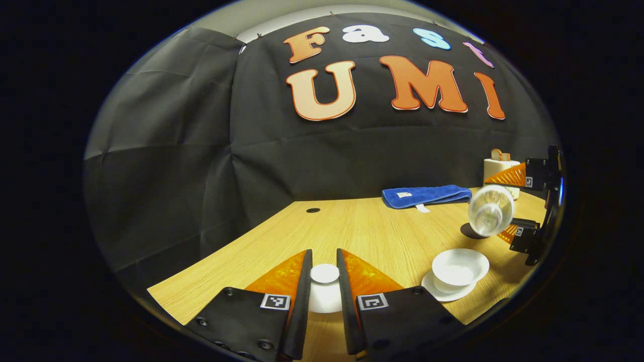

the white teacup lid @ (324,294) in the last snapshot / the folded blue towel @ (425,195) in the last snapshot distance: 0.591 metres
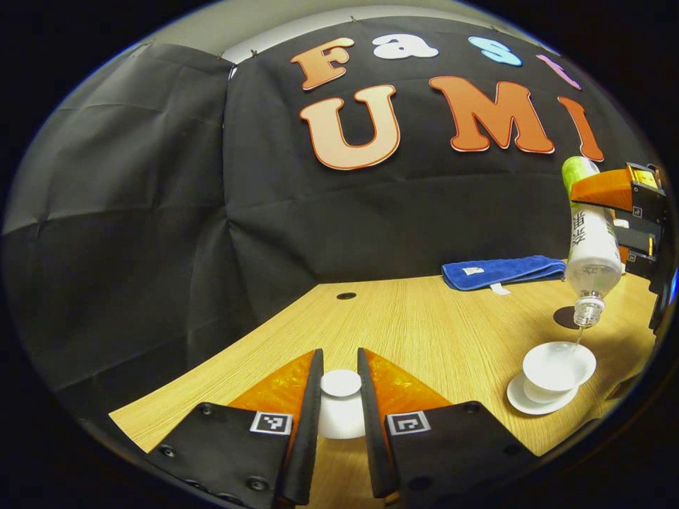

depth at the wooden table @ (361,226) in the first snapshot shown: 0.440 metres
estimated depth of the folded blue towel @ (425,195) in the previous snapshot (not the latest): 0.528 metres
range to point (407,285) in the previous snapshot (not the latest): 0.175 metres
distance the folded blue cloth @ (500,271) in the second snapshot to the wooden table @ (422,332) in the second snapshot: 0.344 metres
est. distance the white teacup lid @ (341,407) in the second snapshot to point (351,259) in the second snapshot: 0.622 metres
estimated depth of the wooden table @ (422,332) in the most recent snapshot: 0.361 metres
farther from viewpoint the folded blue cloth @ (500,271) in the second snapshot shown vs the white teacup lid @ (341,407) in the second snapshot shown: the folded blue cloth
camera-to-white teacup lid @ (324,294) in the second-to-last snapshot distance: 0.086 metres
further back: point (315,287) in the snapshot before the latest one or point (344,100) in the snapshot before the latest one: point (344,100) in the snapshot before the latest one
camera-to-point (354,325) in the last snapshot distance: 0.433 metres
